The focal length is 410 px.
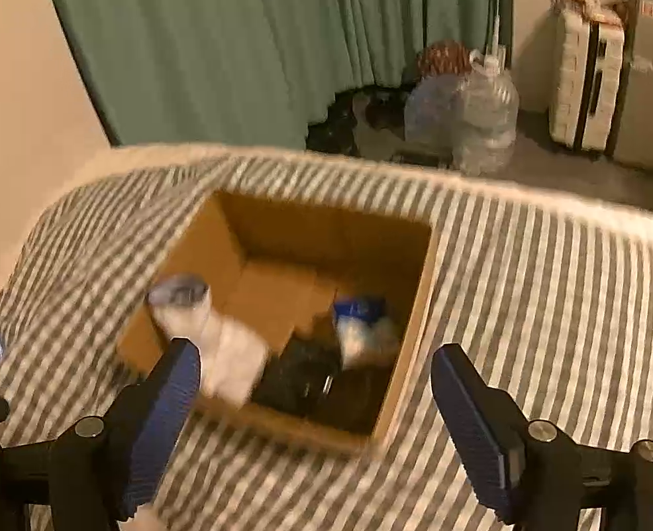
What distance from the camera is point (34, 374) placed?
33.2 centimetres

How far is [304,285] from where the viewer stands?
433mm

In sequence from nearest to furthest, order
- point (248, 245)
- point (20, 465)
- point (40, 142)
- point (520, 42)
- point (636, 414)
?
point (20, 465)
point (636, 414)
point (248, 245)
point (40, 142)
point (520, 42)

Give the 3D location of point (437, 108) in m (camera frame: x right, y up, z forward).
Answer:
(0.491, 0.682, 1.658)

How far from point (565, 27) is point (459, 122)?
0.62 metres

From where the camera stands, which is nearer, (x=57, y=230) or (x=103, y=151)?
(x=57, y=230)

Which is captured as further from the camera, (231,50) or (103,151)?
(231,50)

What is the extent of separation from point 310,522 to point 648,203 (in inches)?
69.45

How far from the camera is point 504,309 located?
0.37 m

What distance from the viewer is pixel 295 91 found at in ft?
5.52

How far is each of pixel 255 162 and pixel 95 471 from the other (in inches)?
21.26

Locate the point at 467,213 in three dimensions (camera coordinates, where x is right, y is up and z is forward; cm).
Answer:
(16.1, 5.7, 44.6)

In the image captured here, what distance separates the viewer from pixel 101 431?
7.2 centimetres

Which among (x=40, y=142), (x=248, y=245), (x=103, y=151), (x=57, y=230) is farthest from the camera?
(x=103, y=151)

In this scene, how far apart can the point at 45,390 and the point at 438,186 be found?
51.1 cm

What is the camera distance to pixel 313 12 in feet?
5.57

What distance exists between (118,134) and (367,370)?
3.007 feet

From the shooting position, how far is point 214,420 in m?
0.37

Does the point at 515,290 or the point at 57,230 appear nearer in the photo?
the point at 515,290

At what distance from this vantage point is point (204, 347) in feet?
1.07

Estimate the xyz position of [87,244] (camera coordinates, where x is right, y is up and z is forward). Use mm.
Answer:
(-341, 26, 513)

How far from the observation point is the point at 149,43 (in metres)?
0.95

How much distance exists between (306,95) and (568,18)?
1.22 m
